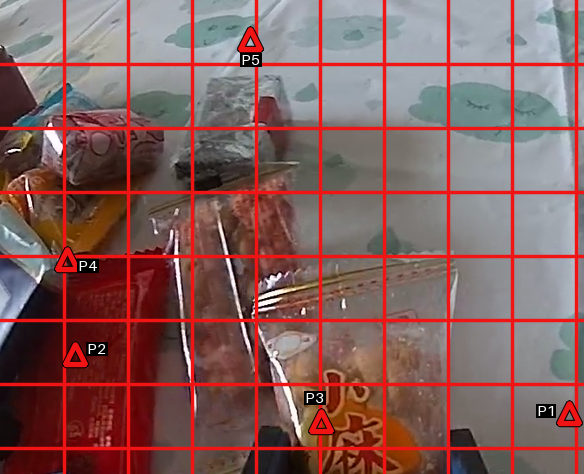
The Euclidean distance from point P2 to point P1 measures 15.8 cm.
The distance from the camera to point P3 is 11.0 cm.
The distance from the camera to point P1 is 13.3 cm.
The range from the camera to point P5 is 31.3 cm.
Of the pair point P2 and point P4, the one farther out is point P4.
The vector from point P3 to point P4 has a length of 14.5 cm.
